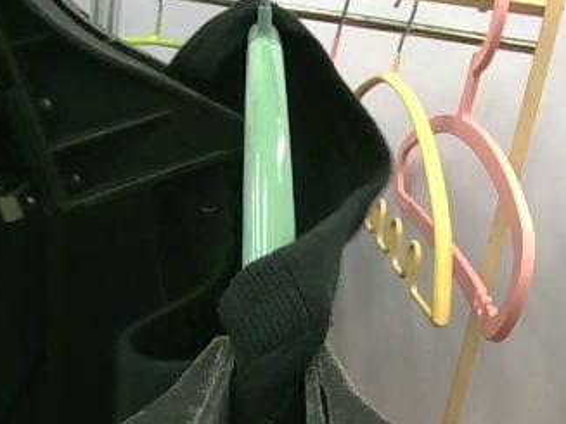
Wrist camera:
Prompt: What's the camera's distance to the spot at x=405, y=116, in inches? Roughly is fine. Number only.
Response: 30

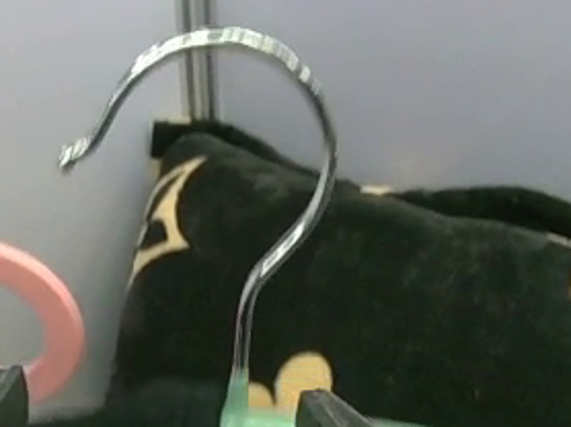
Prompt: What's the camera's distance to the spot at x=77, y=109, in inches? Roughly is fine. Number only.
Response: 29

